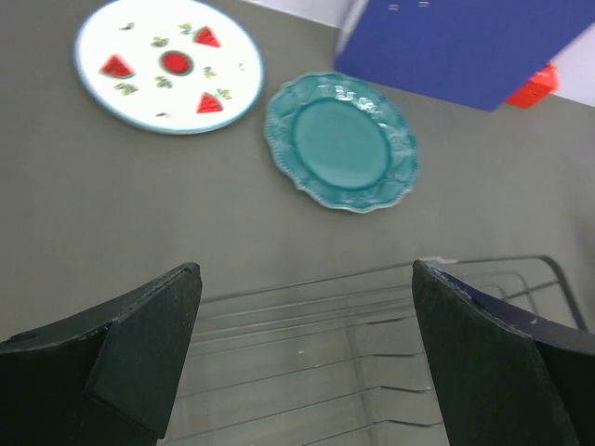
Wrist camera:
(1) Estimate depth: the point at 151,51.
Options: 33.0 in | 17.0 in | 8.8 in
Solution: 17.0 in
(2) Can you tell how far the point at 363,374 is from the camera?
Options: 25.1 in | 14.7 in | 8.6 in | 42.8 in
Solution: 14.7 in
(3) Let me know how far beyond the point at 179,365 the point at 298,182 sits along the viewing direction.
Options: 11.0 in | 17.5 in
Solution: 11.0 in
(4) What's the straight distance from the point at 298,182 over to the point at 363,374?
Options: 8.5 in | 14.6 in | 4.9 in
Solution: 8.5 in
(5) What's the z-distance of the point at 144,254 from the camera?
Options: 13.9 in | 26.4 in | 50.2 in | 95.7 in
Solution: 13.9 in
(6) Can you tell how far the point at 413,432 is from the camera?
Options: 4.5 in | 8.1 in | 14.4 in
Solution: 14.4 in
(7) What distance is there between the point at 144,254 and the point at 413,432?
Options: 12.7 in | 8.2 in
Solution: 12.7 in
